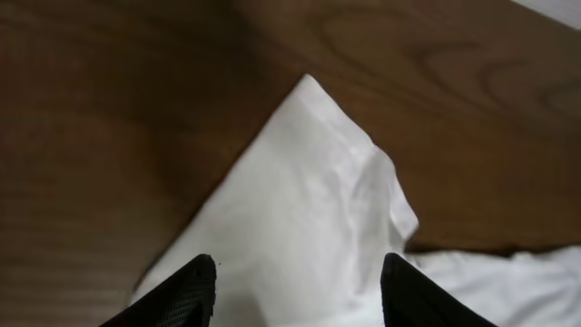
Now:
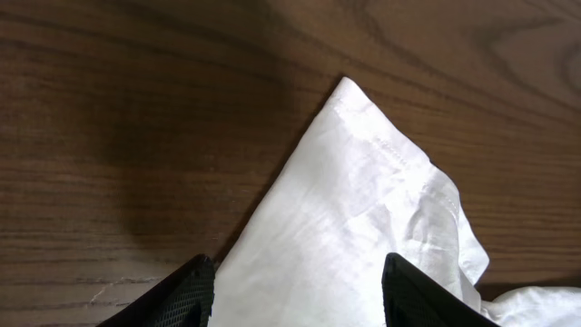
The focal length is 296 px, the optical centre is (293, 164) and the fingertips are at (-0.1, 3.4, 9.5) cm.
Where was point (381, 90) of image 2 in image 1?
[332, 85]
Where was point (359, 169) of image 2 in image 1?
[316, 143]
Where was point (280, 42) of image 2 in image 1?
[258, 47]
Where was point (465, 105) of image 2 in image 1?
[400, 102]
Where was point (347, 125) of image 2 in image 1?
[307, 110]
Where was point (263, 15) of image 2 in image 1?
[245, 28]
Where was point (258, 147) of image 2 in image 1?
[238, 119]
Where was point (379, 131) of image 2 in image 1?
[332, 116]
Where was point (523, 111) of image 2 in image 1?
[448, 109]
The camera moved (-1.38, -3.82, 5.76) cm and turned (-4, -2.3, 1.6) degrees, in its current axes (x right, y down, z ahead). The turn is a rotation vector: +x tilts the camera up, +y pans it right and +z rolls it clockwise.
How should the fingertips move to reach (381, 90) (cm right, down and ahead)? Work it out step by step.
In image 1: (332, 85)
Lens distortion: small
With the camera's turn undone = (332, 85) rotated by (4, 2.3, -1.6) degrees = (343, 61)
Disparity in x = 343 - 381 = -38 px
Pixels from centre = 343 - 293 = 50 px
Depth = (focal length × move right - pixels from centre × move ahead) / disparity = (296 × (-1.38) - 50 × 5.76) / (-38) = (-408.48 - 288) / (-38) = -696.48 / (-38) = 18.3 cm
Right of the camera = (x - centre x) × depth / focal length = (381 - 293) × 18.3 / 296 = 5.4 cm
Down from the camera = (y - centre y) × depth / focal length = (90 - 164) × 18.3 / 296 = -4.6 cm
Offset = (right, down, depth) - fingertips = (5.4, -4.6, 18.3) - (-0.1, 3.4, 9.5) = (5.5, -8.0, 8.8) cm
Between the fingers? no
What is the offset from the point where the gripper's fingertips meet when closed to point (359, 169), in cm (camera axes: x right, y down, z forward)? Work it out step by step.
In image 1: (316, 143)
Lens distortion: small
With the camera's turn undone = (316, 143) rotated by (4, 2.3, -1.6) degrees = (327, 121)
Disparity in y = 121 - 169 = -48 px
Pixels from centre = 121 - 164 = -43 px
Depth = (focal length × move down - pixels from centre × move ahead) / disparity = (296 × (-3.82) - (-43) × 5.76) / (-48) = (-1130.72 - (-247.68)) / (-48) = -883.04 / (-48) = 18.4 cm
Right of the camera = (x - centre x) × depth / focal length = (359 - 293) × 18.4 / 296 = 4.1 cm
Down from the camera = (y - centre y) × depth / focal length = (169 - 164) × 18.4 / 296 = 0.3 cm
Offset = (right, down, depth) - fingertips = (4.1, 0.3, 18.4) - (-0.1, 3.4, 9.5) = (4.2, -3.1, 8.9) cm
Between the fingers? no
